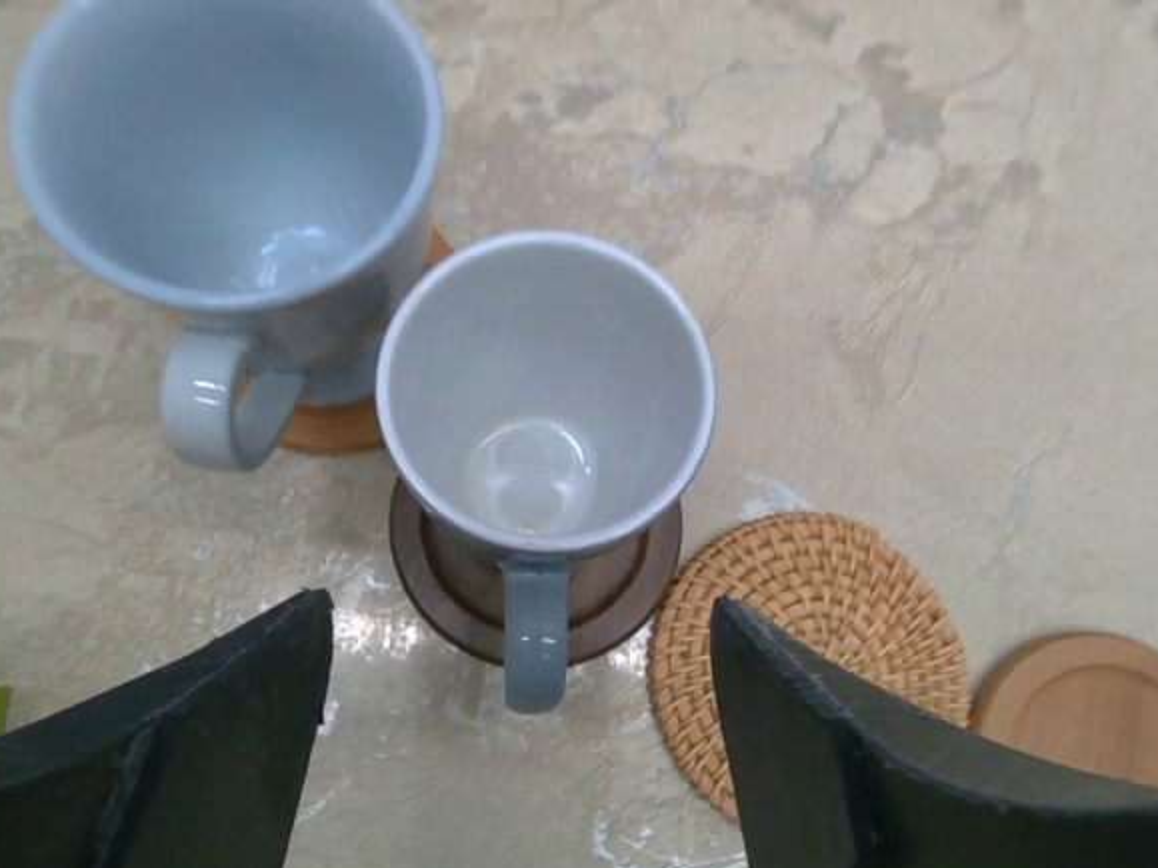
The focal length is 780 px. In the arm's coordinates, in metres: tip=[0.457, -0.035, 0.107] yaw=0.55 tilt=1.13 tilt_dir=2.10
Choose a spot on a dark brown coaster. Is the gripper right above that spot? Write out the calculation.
Dark brown coaster: pixel (619, 585)
Where the gripper would land: (519, 624)
Offset right in the image ≈ 0.030 m
Offset up in the image ≈ 0.020 m
Image right, in the arm's axes = (cos(yaw), sin(yaw)) = (cos(0.55), sin(0.55)) = (0.853, 0.523)
Image up, in the arm's axes = (-sin(yaw), cos(yaw)) = (-0.523, 0.853)
Move = offset right · image right + offset up · image up = 0.030 · (0.853, 0.523) + 0.020 · (-0.523, 0.853) = (0.015, 0.033) m
Goal = tip + move = (0.457, -0.035) + (0.015, 0.033) = (0.472, -0.002) m
Length of the move = √(0.015² + 0.033²) = 0.036 m
Lined up (within 0.02 m)? 0.036 ≥ 0.02, so no
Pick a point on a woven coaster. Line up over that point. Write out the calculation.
Woven coaster: pixel (819, 575)
Where the gripper would land: (519, 624)
Offset right in the image ≈ 0.092 m
Offset up in the image ≈ 0.024 m
Image right, in the arm's axes = (cos(yaw), sin(yaw)) = (cos(0.55), sin(0.55)) = (0.853, 0.523)
Image up, in the arm's axes = (-sin(yaw), cos(yaw)) = (-0.523, 0.853)
Move = offset right · image right + offset up · image up = 0.092 · (0.853, 0.523) + 0.024 · (-0.523, 0.853) = (0.066, 0.069) m
Goal = tip + move = (0.457, -0.035) + (0.066, 0.069) = (0.523, 0.034) m
Length of the move = √(0.066² + 0.069²) = 0.095 m
Lined up already (within 0.02 m)? 0.095 ≥ 0.02, so no
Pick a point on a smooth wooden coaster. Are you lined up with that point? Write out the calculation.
Smooth wooden coaster: pixel (321, 431)
Where the gripper would land: (519, 624)
Offset right in the image ≈ -0.062 m
Offset up in the image ≈ 0.066 m
Image right, in the arm's axes = (cos(yaw), sin(yaw)) = (cos(0.55), sin(0.55)) = (0.853, 0.523)
Image up, in the arm's axes = (-sin(yaw), cos(yaw)) = (-0.523, 0.853)
Move = offset right · image right + offset up · image up = -0.062 · (0.853, 0.523) + 0.066 · (-0.523, 0.853) = (-0.087, 0.024) m
Goal = tip + move = (0.457, -0.035) + (-0.087, 0.024) = (0.370, -0.011) m
Length of the move = √((-0.087)² + 0.024²) = 0.090 m
Lined up (within 0.02 m)? 0.090 ≥ 0.02, so no
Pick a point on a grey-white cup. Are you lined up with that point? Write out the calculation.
Grey-white cup: pixel (227, 155)
Where the gripper would land: (519, 624)
Offset right in the image ≈ -0.075 m
Offset up in the image ≈ 0.115 m
Image right, in the arm's axes = (cos(yaw), sin(yaw)) = (cos(0.55), sin(0.55)) = (0.853, 0.523)
Image up, in the arm's axes = (-sin(yaw), cos(yaw)) = (-0.523, 0.853)
Move = offset right · image right + offset up · image up = -0.075 · (0.853, 0.523) + 0.115 · (-0.523, 0.853) = (-0.124, 0.059) m
Goal = tip + move = (0.457, -0.035) + (-0.124, 0.059) = (0.333, 0.024) m
Length of the move = √((-0.124)² + 0.059²) = 0.137 m
Lined up (within 0.02 m)? 0.137 ≥ 0.02, so no
